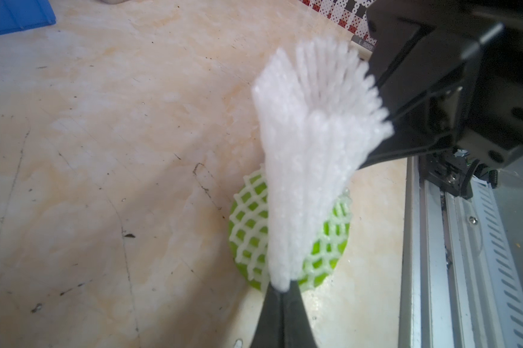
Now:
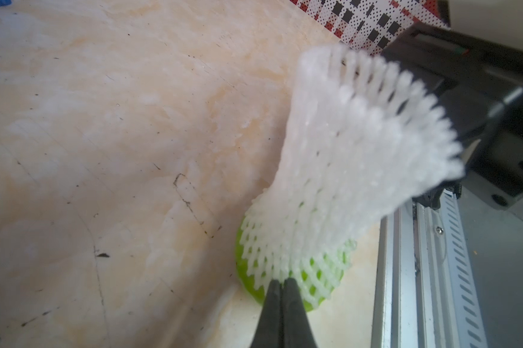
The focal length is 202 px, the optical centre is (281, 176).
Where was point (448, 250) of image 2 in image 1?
[485, 241]
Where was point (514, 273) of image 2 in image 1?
out of view
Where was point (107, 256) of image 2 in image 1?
[133, 236]
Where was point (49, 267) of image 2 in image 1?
[83, 244]
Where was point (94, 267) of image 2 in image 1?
[122, 245]
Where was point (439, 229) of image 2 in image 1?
[472, 219]
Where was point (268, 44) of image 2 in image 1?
[281, 43]
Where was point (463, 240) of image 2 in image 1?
[502, 231]
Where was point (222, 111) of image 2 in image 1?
[238, 105]
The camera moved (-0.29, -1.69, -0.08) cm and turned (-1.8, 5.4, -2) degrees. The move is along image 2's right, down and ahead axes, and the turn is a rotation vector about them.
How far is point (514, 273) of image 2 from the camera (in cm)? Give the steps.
In image 1: out of view, so can't triangulate
Depth by eye ≈ 28.8 cm
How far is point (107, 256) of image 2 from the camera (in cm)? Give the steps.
In image 1: (133, 236)
Lens distortion: small
Without the rotation = (133, 236) rotated by (1.8, -5.4, 2) degrees = (101, 228)
Shift in y = 228 − 256 = -28 px
Pixels from centre = 228 − 176 = 52 px
Depth = (focal length × move down − pixels from centre × move ahead) ÷ shift = (202 × (-1.69) − 52 × (-0.08)) ÷ (-28) = (-341.38 − (-4.16)) ÷ (-28) = -337.22 ÷ (-28) = 12.0 cm
